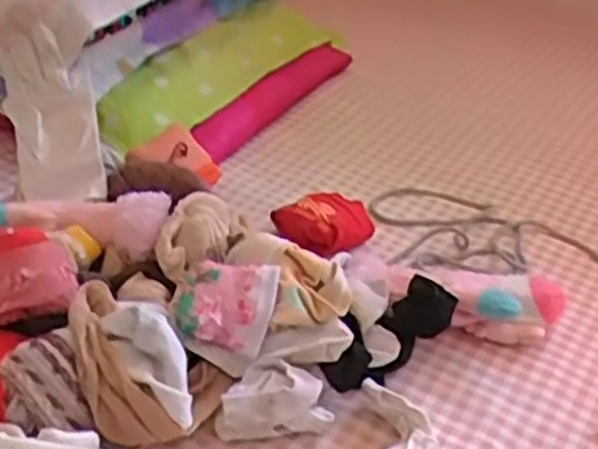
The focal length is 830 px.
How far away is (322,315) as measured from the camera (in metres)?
0.63

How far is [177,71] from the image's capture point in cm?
93.4

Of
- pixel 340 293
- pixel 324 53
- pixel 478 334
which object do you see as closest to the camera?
pixel 340 293

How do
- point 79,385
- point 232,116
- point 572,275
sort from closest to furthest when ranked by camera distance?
point 79,385 → point 572,275 → point 232,116

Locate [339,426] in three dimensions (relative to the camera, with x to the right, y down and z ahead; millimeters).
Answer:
(31, 154, 633)

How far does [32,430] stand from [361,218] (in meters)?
0.37

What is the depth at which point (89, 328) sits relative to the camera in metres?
0.57

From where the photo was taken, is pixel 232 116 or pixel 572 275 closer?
pixel 572 275

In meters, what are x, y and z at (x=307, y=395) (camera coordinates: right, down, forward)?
(0.006, 0.124, 0.603)

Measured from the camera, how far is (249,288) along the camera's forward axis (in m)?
0.61

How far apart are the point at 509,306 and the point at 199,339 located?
0.847ft

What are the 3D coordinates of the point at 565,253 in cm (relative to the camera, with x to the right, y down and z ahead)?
(26.8, 2.9, 83.0)

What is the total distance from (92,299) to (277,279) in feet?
0.44

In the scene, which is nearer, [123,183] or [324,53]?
[123,183]

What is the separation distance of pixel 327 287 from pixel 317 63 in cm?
46.8

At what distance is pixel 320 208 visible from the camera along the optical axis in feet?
2.60

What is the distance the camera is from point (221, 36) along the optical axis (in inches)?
39.44

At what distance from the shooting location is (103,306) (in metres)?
0.59

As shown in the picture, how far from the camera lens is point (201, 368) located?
62.3cm

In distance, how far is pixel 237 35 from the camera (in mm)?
1020

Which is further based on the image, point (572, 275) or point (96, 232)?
point (572, 275)

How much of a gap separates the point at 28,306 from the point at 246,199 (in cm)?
31.0

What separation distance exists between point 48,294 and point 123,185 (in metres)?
0.15
